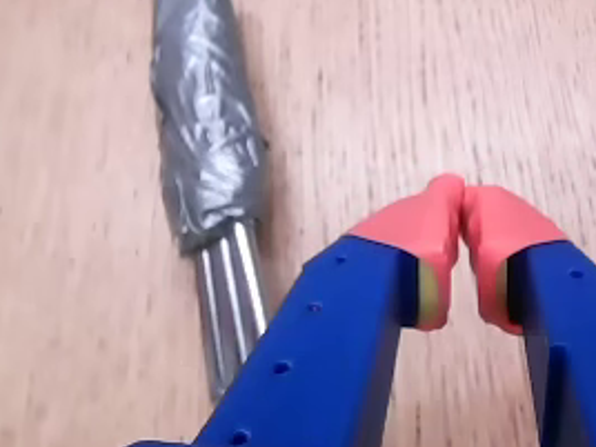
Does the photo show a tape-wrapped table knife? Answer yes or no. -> Yes
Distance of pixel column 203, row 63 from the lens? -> In this image, the depth of pixel column 203, row 63 is roughly 12.4 in.
